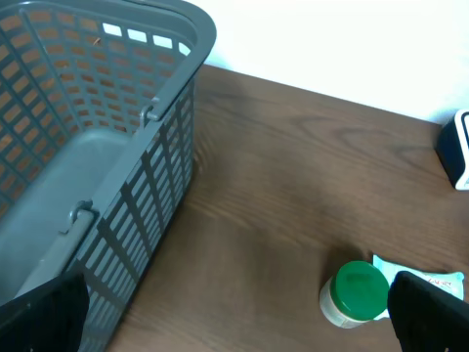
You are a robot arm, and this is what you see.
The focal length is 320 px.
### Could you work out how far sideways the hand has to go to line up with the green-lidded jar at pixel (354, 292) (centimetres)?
14.0 centimetres to the right, more or less.

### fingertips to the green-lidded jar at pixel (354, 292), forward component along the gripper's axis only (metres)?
0.204 metres from the fingertips.

